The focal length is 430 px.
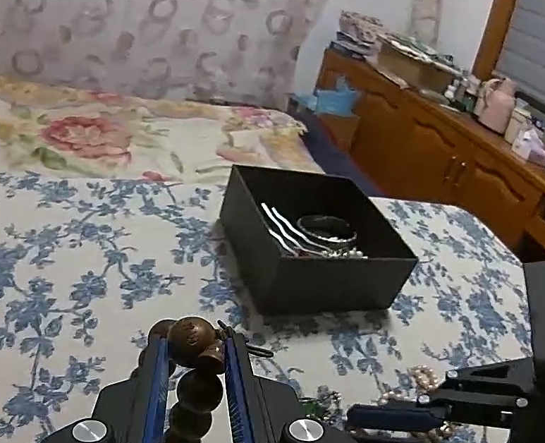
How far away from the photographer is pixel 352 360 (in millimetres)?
305

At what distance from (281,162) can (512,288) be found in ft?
2.998

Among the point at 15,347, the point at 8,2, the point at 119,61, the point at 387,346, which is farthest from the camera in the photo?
the point at 119,61

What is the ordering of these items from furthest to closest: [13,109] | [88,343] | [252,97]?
[252,97] > [13,109] > [88,343]

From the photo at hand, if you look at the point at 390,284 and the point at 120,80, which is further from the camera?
the point at 120,80

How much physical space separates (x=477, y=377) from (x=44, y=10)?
2.124 m

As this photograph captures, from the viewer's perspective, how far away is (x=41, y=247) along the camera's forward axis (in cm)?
29.9

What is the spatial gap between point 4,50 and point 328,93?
1.577 m

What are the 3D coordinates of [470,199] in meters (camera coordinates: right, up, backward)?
(0.774, 0.090, -1.564)

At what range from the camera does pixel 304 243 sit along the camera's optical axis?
38.4cm

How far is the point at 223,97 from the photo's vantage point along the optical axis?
2.281m

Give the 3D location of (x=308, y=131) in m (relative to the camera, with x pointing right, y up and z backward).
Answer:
(0.138, 0.331, -1.585)

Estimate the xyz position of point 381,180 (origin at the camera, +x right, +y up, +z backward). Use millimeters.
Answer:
(515, 194, -2004)

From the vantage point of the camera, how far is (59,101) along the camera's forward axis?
124.4 centimetres

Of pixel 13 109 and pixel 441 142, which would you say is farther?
pixel 441 142

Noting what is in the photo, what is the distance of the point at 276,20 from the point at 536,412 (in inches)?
89.24

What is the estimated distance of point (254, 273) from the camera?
32.2 cm

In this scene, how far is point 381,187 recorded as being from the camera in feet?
6.584

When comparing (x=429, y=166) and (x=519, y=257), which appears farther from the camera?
(x=429, y=166)

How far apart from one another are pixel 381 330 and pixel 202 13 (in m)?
2.040

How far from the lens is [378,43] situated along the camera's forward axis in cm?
208.7

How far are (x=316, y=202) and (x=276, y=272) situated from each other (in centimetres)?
15.2

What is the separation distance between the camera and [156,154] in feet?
3.689
